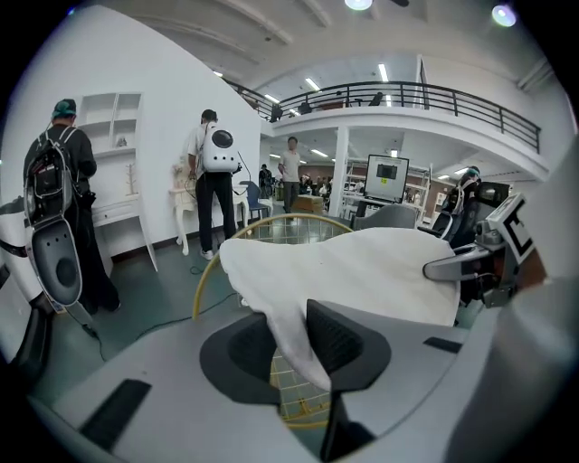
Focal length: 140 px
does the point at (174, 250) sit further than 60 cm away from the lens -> Yes.
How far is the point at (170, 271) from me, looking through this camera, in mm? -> The point at (170, 271) sits about 1054 mm away.
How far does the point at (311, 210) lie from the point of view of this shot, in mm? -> Looks like 3720 mm.
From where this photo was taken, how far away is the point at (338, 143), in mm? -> Roughly 2675 mm.
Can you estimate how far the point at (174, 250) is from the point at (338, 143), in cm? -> My estimate is 363.1 cm.
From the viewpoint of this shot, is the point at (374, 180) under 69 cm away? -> No.
